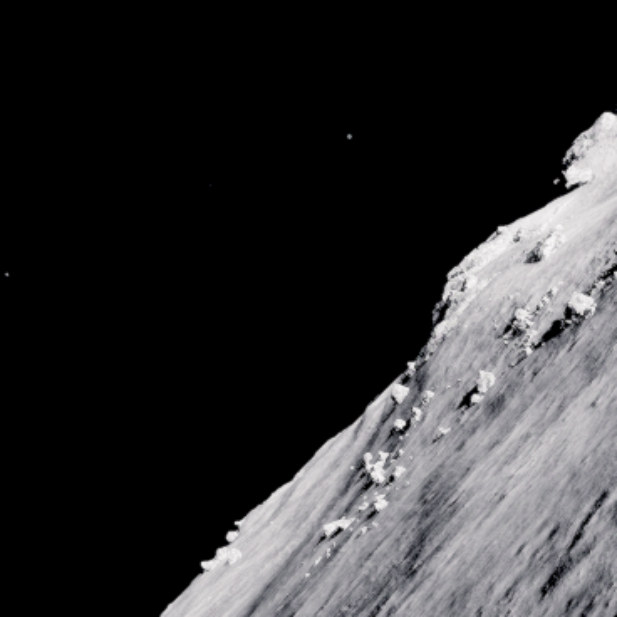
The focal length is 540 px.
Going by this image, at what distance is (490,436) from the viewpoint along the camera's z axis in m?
27.0

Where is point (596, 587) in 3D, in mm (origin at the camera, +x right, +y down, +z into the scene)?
(4831, 4685, 8205)

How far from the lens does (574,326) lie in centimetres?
3467

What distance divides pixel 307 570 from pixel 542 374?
82.0ft

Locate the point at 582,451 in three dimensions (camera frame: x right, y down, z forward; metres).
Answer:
(7.86, 4.15, 14.58)

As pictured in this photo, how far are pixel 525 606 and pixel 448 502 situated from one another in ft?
42.7

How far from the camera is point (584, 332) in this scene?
1173 inches

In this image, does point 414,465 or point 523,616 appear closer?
point 523,616

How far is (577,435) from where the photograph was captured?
1620 cm

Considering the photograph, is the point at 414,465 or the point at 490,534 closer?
the point at 490,534

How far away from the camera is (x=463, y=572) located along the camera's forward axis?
44.8 ft

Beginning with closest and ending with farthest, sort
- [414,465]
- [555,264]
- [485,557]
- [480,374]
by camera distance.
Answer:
[485,557] → [414,465] → [480,374] → [555,264]

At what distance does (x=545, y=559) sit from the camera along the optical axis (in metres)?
10.6

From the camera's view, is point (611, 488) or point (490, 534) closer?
point (611, 488)

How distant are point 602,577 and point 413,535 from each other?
14.8 meters

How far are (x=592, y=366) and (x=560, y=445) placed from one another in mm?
6535

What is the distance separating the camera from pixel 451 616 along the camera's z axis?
464 inches

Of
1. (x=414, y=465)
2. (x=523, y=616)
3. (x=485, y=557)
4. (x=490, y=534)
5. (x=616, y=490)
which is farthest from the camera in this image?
(x=414, y=465)

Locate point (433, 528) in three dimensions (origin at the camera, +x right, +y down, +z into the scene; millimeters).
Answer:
(5050, 8913, 20271)

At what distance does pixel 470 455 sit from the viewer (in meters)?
27.2

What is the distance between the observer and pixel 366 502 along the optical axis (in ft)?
155

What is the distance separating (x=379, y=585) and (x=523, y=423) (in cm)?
969

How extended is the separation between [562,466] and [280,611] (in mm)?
27665
